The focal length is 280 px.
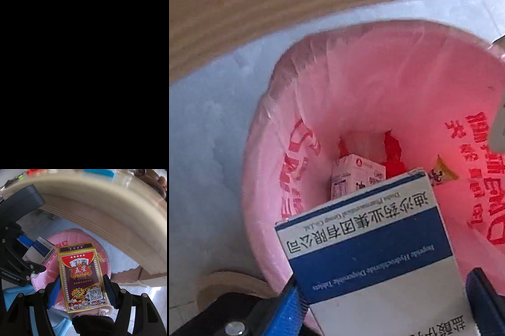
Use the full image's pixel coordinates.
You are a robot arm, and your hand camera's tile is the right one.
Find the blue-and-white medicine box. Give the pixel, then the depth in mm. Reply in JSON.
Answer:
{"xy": [377, 276], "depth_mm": 97}

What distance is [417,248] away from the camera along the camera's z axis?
96 mm

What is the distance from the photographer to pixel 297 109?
20.3cm

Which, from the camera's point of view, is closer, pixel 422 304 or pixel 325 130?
pixel 422 304

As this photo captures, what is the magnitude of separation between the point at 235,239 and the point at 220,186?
0.091m

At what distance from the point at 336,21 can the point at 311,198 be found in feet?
1.154

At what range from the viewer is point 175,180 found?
0.445 meters

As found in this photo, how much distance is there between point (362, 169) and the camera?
349mm

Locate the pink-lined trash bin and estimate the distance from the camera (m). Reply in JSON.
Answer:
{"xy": [481, 63], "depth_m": 0.202}

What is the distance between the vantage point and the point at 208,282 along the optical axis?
16.27 inches

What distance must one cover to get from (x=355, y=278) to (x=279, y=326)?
34 millimetres

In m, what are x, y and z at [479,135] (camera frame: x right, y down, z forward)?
(0.154, -0.039, 0.276)

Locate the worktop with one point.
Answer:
(255, 4)

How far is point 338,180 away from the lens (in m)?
0.346

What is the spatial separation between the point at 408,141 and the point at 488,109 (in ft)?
0.567

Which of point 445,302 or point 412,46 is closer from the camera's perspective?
point 445,302

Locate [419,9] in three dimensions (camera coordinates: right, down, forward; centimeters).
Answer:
(14.6, -32.4, 47.6)

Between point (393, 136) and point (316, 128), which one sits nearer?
point (316, 128)

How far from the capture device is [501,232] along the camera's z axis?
24.5cm

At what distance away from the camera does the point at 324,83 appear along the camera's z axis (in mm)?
206
